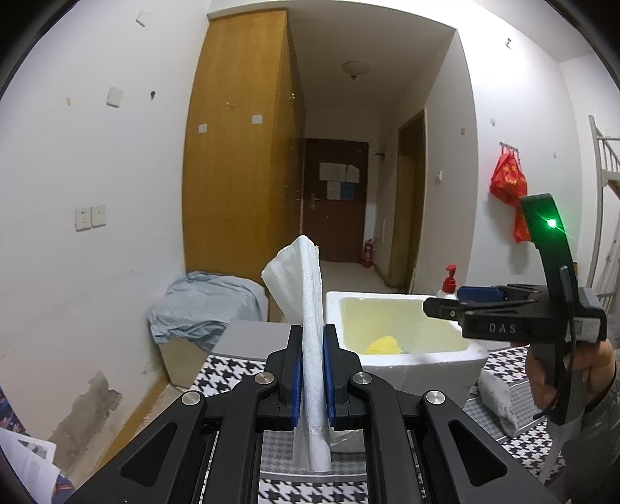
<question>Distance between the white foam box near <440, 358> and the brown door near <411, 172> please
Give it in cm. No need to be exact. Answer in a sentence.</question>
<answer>As the crow flies, the white foam box near <440, 358> to the brown door near <411, 172> is 283 cm.</answer>
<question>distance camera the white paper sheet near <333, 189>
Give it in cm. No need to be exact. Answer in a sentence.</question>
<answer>From the viewpoint of this photo, the white paper sheet near <333, 189> is 369 cm away.</answer>
